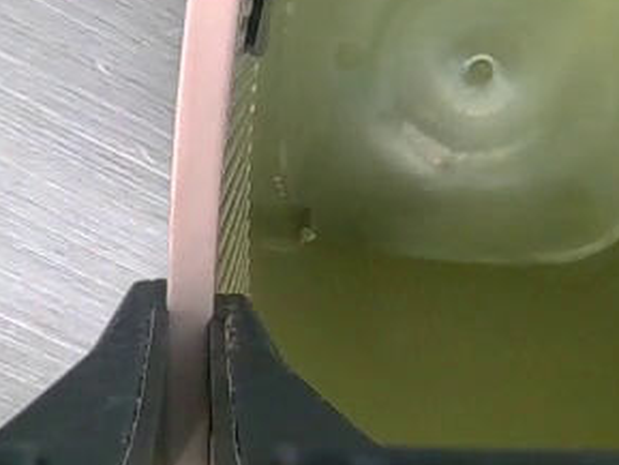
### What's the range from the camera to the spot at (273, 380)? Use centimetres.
Roughly 9.9 centimetres from the viewpoint.

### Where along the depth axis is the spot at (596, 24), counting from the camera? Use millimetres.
It's 373 millimetres away.

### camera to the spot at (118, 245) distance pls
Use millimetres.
428 millimetres or so.

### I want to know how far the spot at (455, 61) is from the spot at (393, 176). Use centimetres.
Roughly 5.7 centimetres in a straight line.

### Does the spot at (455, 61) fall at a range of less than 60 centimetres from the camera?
Yes

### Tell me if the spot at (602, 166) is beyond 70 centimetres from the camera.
No

